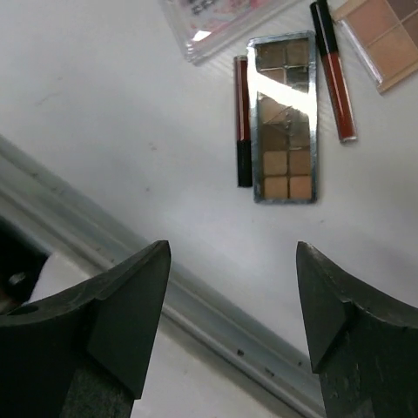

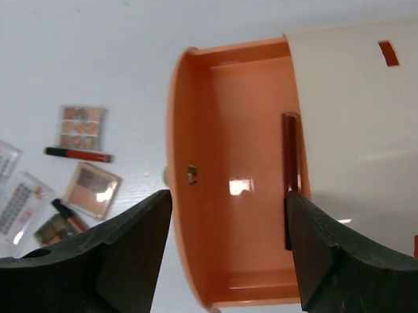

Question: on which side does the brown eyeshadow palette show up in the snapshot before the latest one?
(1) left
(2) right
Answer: (2) right

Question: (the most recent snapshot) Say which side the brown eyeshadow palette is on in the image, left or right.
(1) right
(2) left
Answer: (2) left

